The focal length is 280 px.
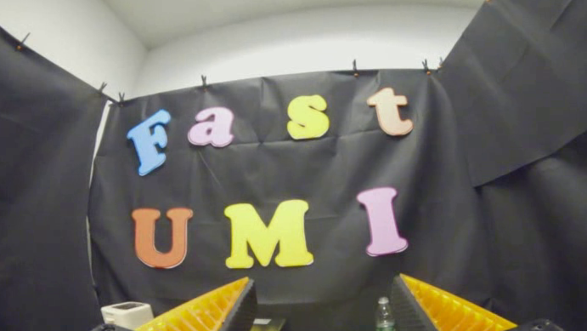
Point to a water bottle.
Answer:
(383,324)

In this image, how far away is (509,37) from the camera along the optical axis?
0.688m

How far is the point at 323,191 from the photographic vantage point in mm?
1150

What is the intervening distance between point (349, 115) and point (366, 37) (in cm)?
125.9

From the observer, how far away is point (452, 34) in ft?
6.465

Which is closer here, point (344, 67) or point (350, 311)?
point (350, 311)

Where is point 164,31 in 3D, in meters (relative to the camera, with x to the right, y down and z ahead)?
(-1.457, -1.657, 2.410)

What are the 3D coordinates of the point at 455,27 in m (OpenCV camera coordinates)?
(1.555, -1.580, 2.014)

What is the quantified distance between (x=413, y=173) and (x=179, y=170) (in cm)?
107.3

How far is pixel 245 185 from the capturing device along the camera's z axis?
3.891ft

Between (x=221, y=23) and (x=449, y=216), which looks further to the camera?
(x=221, y=23)

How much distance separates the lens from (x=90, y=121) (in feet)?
4.025

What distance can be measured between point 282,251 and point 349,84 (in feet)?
3.314

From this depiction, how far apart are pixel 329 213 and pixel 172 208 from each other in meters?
0.705

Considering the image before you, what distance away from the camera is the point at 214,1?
2148mm

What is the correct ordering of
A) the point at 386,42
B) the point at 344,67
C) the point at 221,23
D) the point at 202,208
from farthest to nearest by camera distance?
the point at 221,23 → the point at 386,42 → the point at 344,67 → the point at 202,208

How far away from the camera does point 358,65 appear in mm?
1475

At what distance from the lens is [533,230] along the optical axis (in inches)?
24.41
